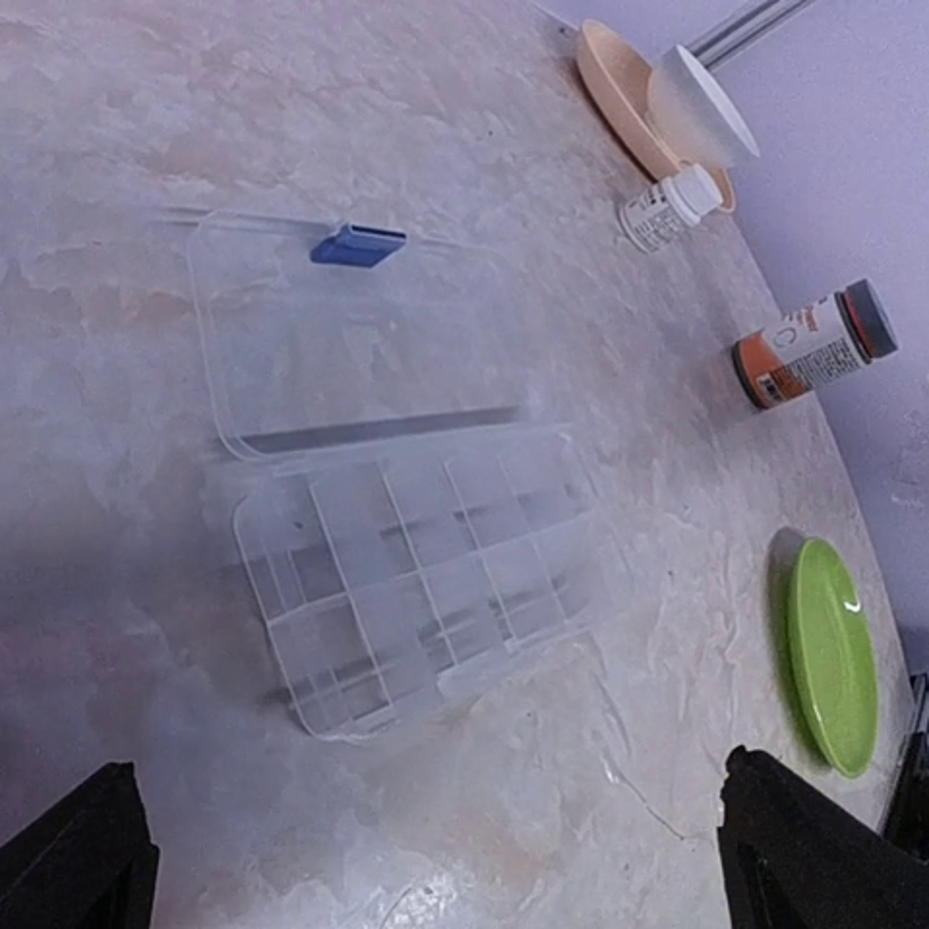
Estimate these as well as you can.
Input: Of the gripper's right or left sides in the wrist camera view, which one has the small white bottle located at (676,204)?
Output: right
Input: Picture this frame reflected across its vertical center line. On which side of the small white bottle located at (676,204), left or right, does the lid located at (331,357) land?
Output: right
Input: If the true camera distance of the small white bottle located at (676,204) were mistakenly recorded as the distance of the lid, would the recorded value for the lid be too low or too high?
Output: too high
